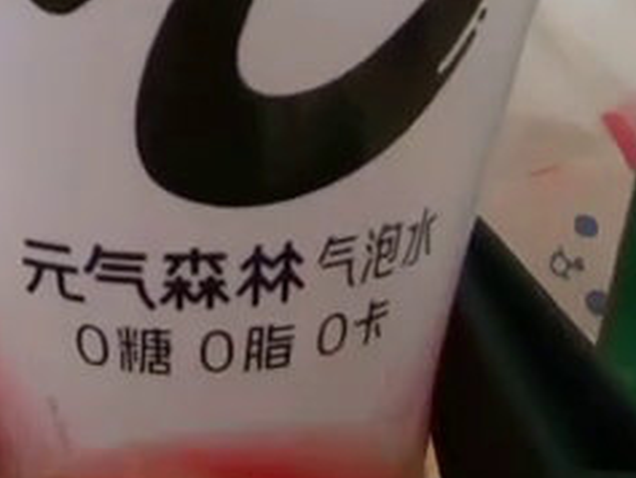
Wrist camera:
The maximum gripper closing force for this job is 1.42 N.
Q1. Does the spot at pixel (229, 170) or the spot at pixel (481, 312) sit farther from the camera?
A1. The spot at pixel (481, 312)

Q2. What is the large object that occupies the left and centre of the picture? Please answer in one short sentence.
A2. It is a container of sparkling water with a mostly white label.

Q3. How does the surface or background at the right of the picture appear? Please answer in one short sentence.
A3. It appears pale, with a few small blue spots on it.

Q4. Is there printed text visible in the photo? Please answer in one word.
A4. Yes

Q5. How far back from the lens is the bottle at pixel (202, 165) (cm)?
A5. 6.8 centimetres

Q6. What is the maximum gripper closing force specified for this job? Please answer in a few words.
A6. 1.42 N

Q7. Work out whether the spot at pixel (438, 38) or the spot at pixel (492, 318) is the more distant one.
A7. The spot at pixel (492, 318)

